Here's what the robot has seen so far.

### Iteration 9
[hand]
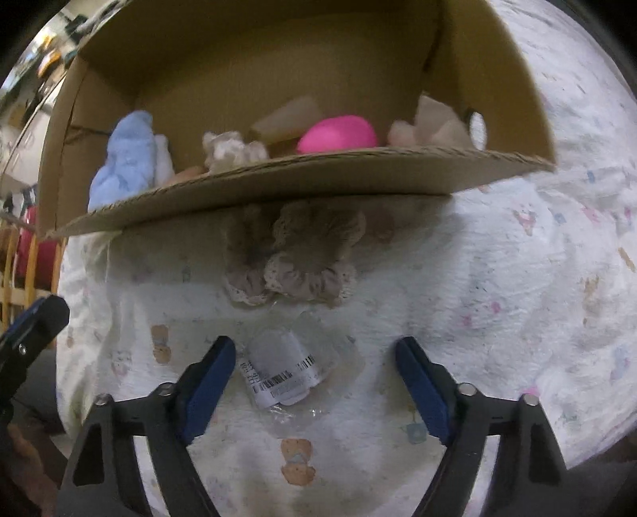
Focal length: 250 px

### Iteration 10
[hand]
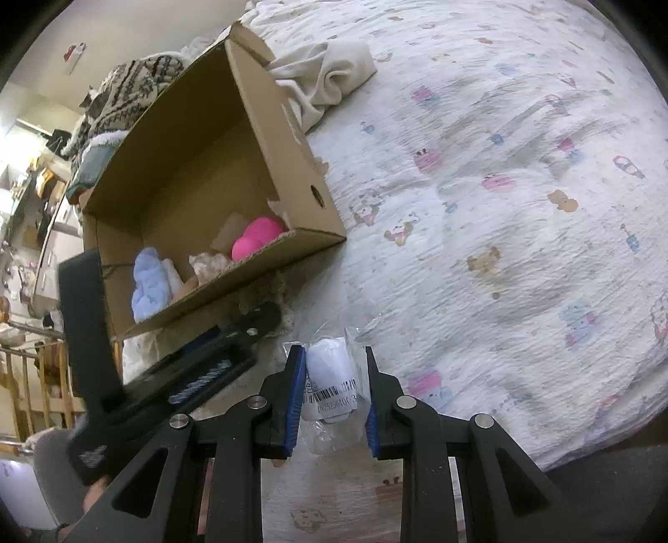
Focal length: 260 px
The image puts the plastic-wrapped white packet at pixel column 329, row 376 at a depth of 0.112 metres.
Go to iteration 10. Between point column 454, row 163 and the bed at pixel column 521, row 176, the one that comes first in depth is the bed at pixel column 521, row 176.
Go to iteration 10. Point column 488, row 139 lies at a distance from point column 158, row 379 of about 0.270 metres.
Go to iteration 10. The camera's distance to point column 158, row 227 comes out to 0.283 metres.
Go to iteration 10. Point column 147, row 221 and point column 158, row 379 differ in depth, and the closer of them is point column 158, row 379.
